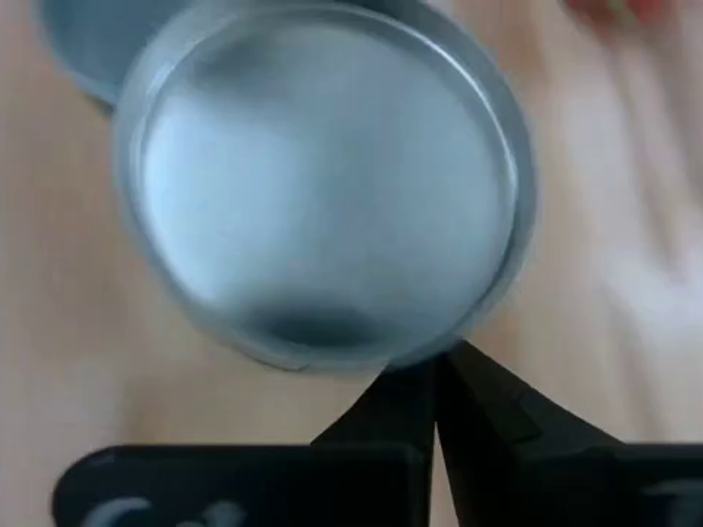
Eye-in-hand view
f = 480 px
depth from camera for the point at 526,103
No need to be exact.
21 centimeters

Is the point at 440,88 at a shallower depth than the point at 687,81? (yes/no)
Yes

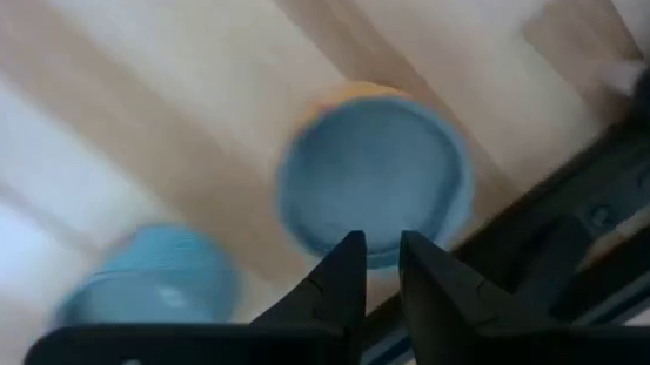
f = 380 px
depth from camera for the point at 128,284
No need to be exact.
18 centimeters

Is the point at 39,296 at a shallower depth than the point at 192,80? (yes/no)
No

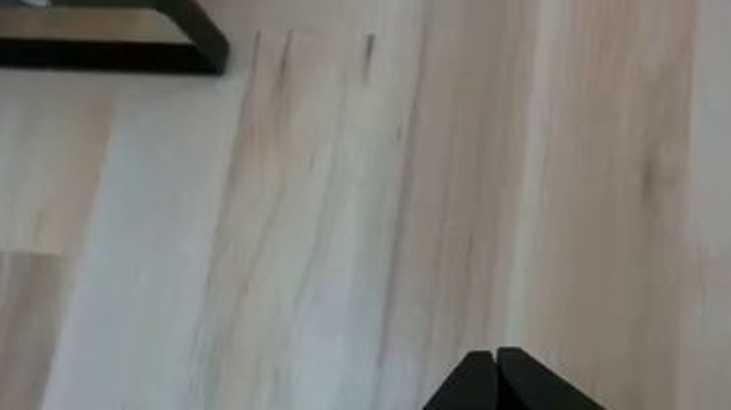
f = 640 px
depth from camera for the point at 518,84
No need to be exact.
19 centimeters

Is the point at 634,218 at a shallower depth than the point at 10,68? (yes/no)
Yes

